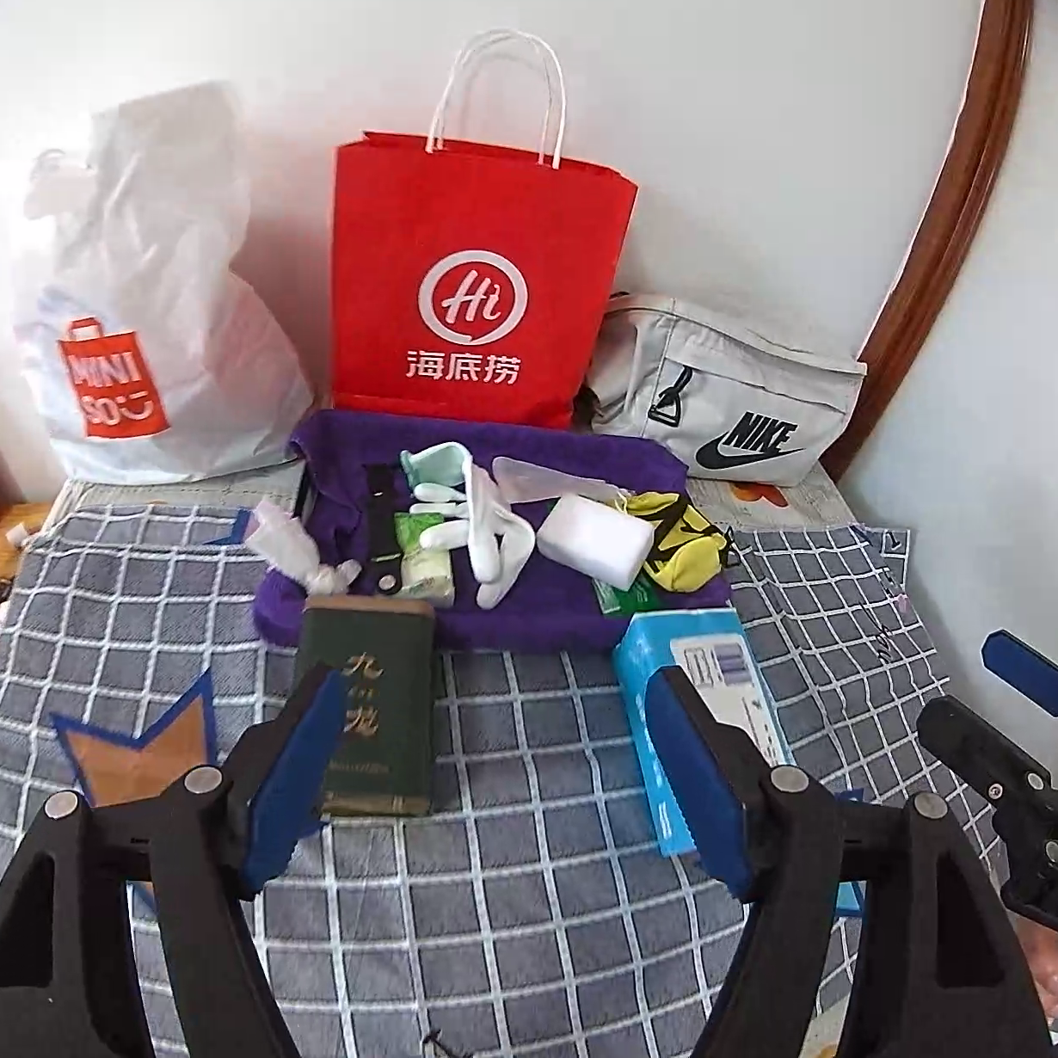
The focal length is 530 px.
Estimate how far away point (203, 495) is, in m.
0.408
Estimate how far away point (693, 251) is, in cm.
50.0
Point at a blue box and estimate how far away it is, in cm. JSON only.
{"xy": [735, 674], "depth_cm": 32.3}
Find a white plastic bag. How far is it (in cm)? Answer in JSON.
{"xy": [151, 328], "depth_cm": 27.4}
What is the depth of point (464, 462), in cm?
39.9
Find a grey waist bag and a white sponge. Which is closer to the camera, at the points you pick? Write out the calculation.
Grey waist bag: at (735, 405), depth ≈ 48.6 cm
White sponge: at (593, 537), depth ≈ 40.2 cm
Depths: 40.2 < 48.6
Answer: white sponge
